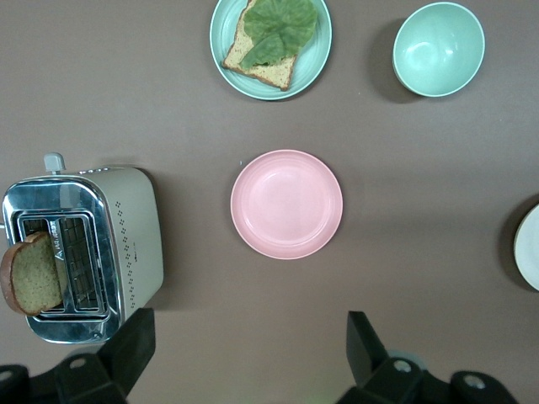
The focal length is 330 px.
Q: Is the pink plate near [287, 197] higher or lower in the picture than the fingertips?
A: higher
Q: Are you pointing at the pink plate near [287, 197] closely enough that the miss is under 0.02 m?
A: no
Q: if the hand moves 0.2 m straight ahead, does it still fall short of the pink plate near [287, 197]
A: yes
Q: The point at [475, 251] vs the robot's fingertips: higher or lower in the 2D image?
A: higher
